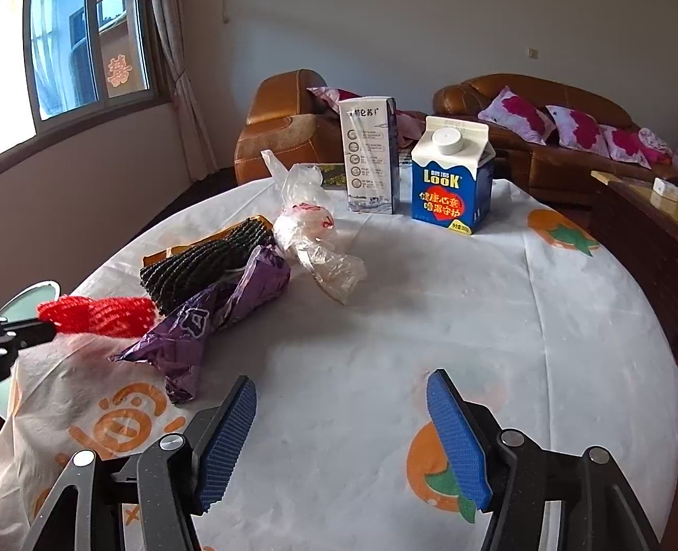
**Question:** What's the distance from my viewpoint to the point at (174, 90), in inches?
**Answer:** The point at (174, 90) sits about 78.5 in away.

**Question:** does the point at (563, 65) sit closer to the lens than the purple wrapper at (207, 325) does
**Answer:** no

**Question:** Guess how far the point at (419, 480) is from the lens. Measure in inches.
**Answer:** That's 4.9 in.

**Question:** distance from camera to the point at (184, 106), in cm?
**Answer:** 209.1 cm.

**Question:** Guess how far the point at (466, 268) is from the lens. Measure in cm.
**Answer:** Approximately 26.1 cm.

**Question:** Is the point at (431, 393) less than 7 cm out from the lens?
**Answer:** no

